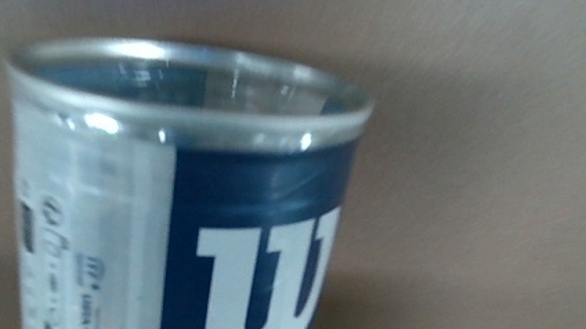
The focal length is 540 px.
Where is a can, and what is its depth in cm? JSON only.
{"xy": [183, 169], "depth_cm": 9.1}
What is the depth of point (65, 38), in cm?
14.8
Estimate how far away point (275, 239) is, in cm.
10.2
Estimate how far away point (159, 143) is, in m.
0.090
